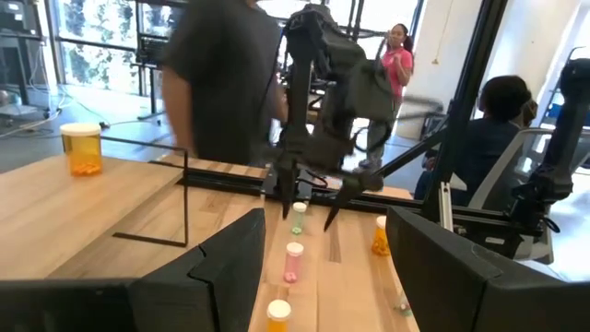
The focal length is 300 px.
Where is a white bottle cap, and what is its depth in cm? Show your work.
Position in the image: (279, 308)
Edges: (267, 310), (290, 310)
Size in the image = 290 − 267 = 23 px
True size ≈ 2.7 cm
Distance = focal length × true size ÷ size in the image = 300 × 2.7 ÷ 23 = 35.2 cm
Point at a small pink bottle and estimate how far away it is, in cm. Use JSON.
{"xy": [293, 247], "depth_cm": 47.2}
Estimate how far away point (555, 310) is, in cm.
4.4
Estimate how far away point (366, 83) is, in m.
0.371
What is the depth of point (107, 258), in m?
0.475
